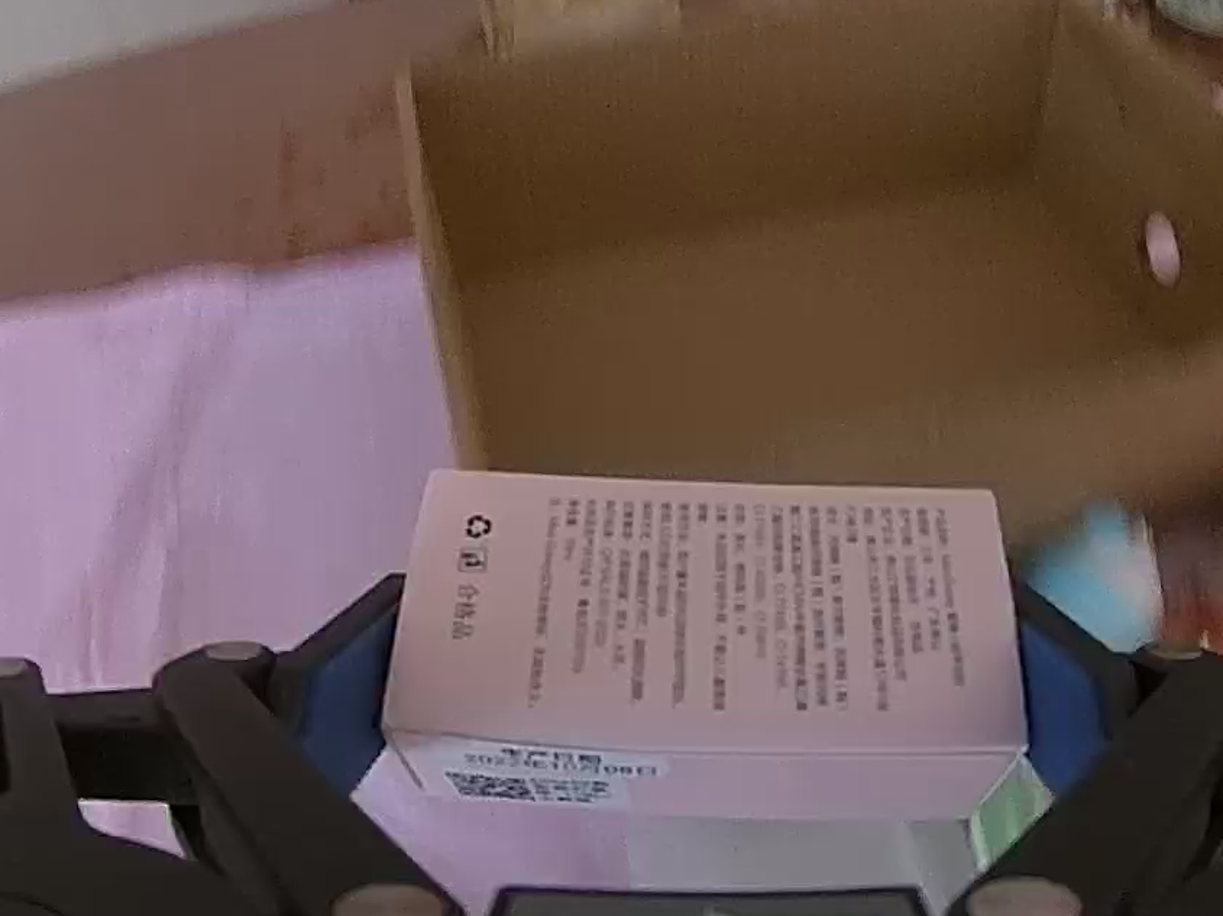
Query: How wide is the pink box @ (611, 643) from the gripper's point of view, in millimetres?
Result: Approximately 42 millimetres.
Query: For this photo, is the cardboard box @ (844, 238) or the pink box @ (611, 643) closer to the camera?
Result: The pink box.
